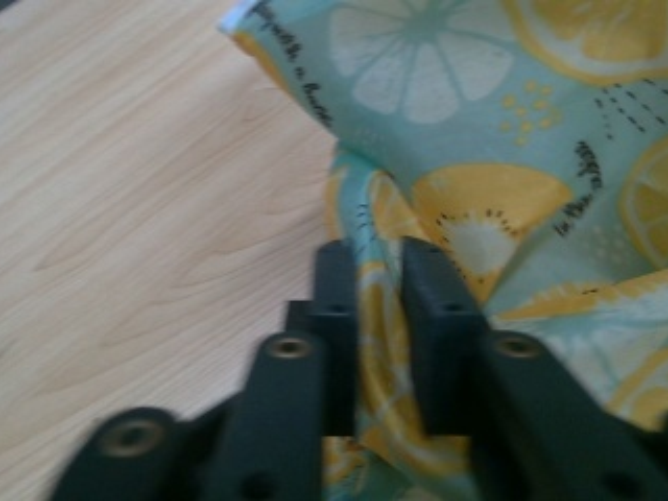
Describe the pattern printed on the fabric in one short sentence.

It has yellow and white fruit slices and black lettering on a light blue-green background.

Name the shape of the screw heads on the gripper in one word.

Round

Depth reading at the tabletop seen at x=76, y=241? Tell me briefly.

Close to 21.9 cm.

Give the depth of the surface at x=134, y=157 relative to the camera. Tell me briefly.

I'd estimate 23.4 cm.

how far away is the surface at x=136, y=259 from the camera in this shot
Tell me briefly.

Its depth is about 21.2 cm.

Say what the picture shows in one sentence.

A black gripper is at a piece of fruit-patterned fabric lying on a light wood-grain surface.

